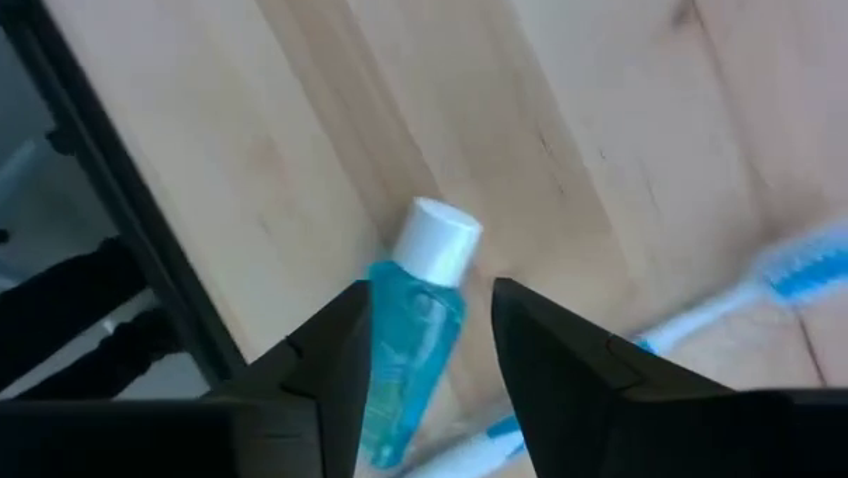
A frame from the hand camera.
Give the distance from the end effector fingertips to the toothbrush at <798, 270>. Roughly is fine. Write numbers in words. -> ten centimetres
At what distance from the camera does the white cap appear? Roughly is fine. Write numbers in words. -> thirteen centimetres
